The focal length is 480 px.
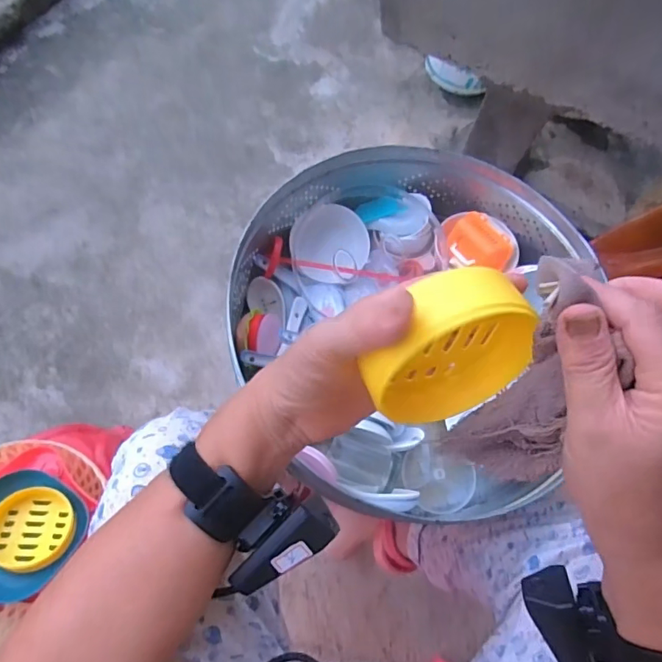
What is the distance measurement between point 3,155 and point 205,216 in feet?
1.72

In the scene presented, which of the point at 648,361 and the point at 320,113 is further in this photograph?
the point at 320,113

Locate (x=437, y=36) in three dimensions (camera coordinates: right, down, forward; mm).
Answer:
(153, -422, 691)

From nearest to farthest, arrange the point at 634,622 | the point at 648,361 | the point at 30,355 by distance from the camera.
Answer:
the point at 648,361, the point at 634,622, the point at 30,355

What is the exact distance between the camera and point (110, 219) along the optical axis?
1120 millimetres

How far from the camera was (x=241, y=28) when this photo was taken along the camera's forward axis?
4.821 ft

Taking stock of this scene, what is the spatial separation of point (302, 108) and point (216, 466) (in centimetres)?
126.4

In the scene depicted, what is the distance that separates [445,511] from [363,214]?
36.4 centimetres

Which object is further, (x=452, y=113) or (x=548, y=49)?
(x=452, y=113)

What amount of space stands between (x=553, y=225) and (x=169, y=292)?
79.8 cm

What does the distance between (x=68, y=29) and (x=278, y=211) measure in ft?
4.25

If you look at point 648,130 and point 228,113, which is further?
point 228,113

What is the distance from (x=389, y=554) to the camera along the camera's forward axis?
0.70 metres

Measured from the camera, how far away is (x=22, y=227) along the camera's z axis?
1.10m

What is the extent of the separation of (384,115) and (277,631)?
1288 millimetres

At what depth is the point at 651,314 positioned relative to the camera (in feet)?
0.73

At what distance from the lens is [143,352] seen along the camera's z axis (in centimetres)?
100.9

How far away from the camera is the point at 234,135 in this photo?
4.202 feet

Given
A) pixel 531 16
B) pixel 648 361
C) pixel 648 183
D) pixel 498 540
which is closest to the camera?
pixel 648 361

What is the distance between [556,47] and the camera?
2.040 ft

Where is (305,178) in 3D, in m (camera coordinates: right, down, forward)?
(-0.029, -0.171, 0.540)

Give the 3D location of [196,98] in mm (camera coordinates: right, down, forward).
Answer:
(-368, -636, 1317)

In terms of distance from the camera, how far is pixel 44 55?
133.4 cm
